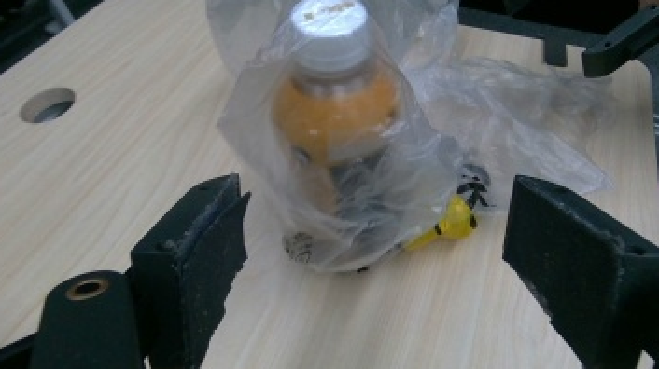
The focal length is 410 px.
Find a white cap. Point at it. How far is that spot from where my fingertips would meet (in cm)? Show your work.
Where the fingertips would meet: pixel (374, 202), depth ≈ 11.4 cm
White cap: pixel (329, 13), depth ≈ 15.3 cm
Forward = object depth − fingertip depth = 15.3 − 11.4 = 3.9 cm
Right of the fingertips ≈ -1.3 cm
Down from the fingertips ≈ -6.8 cm
Straight-line distance = √(forward² + right² + down²) = √(3.9² + (-1.3)² + (-6.8)²) = 7.9 cm
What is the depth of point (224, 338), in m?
0.24
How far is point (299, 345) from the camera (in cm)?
23.8
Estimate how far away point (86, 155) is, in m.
0.34
